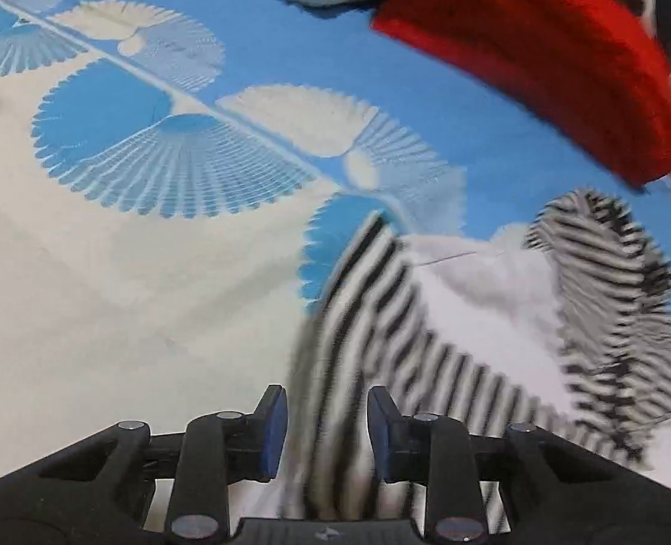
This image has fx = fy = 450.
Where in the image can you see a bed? (38,245)
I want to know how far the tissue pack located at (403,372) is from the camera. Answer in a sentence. The camera can't see the tissue pack from here.
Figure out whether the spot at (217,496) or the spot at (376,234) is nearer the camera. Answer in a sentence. When the spot at (376,234) and the spot at (217,496) are compared by distance to the camera, the closer is the spot at (217,496).
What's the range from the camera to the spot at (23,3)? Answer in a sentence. Relative to the camera, the spot at (23,3) sits at a depth of 436 millimeters.
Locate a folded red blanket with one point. (534,34)
